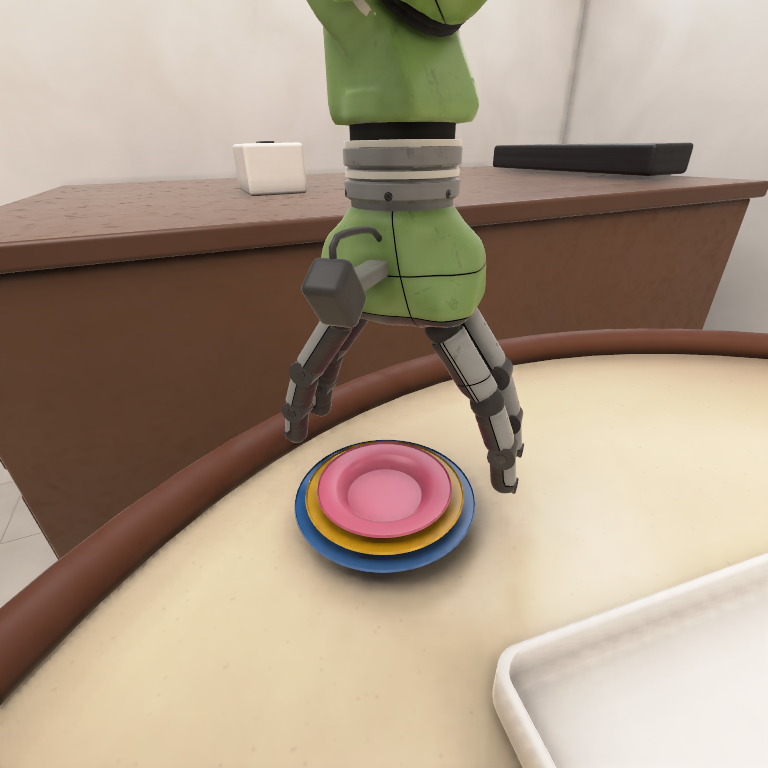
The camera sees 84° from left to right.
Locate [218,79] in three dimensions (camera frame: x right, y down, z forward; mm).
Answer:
(-602, -1108, 1553)

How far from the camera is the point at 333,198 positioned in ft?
3.100

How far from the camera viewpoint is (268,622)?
0.765 ft

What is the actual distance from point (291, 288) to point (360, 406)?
41.6cm

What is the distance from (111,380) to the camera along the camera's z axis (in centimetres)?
70.6

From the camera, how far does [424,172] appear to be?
195 mm

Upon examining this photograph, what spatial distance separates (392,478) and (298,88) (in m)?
1.852

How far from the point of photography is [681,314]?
124.4 centimetres

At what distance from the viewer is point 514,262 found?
0.924m

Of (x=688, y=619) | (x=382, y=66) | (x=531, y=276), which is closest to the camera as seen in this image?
(x=382, y=66)

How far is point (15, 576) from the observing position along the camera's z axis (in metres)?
1.112

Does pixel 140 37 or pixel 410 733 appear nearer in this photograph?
pixel 410 733

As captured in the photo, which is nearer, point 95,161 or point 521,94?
point 95,161

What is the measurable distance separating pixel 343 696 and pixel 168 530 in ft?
0.519

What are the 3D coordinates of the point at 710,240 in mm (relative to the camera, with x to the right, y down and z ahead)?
(879, -386, 1149)

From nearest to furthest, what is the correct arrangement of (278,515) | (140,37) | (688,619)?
(688,619)
(278,515)
(140,37)

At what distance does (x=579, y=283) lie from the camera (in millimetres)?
1028

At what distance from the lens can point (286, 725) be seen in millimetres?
191

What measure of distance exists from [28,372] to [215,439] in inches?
12.05

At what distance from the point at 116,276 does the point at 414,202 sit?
0.613 m

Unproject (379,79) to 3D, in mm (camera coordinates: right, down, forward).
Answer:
(-2, -129, 180)

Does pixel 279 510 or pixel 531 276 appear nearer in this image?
pixel 279 510
